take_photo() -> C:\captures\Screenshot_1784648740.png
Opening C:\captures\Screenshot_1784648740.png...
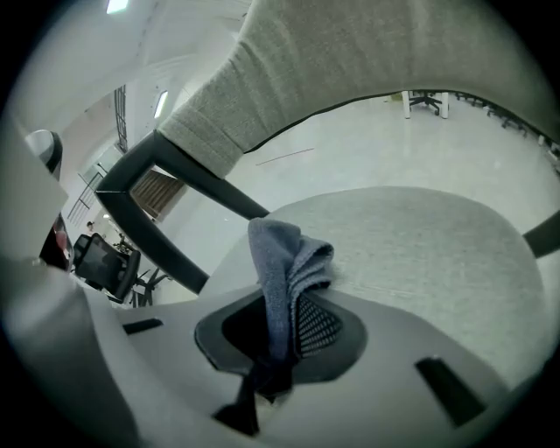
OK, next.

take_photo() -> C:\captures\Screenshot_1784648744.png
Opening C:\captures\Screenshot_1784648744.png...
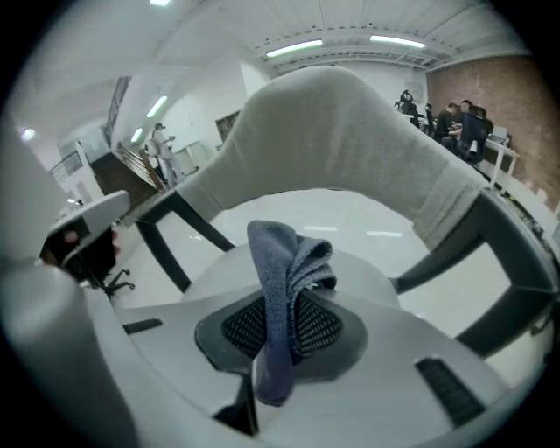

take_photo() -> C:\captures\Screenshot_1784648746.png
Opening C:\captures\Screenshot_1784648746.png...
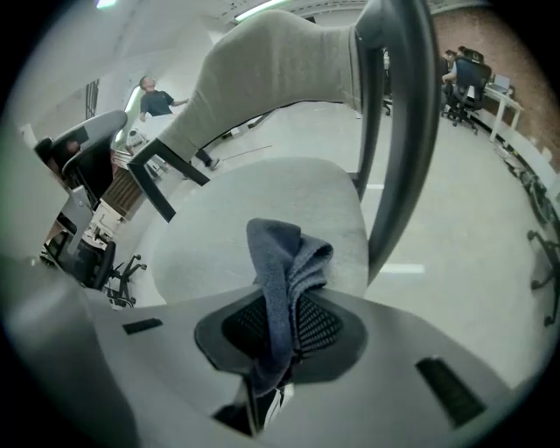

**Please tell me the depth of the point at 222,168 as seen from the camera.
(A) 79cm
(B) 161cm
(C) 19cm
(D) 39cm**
(B)

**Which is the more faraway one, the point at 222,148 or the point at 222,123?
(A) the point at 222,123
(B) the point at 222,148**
(B)

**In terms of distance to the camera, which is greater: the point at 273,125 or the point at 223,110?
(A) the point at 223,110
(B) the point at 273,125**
(B)

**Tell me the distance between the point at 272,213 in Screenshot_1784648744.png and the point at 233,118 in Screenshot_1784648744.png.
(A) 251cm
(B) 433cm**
(A)

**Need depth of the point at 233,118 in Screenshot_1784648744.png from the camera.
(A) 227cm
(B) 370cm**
(A)

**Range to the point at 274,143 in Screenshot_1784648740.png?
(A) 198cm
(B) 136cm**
(A)

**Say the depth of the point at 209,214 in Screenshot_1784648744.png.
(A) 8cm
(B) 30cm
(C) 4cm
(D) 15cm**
(B)

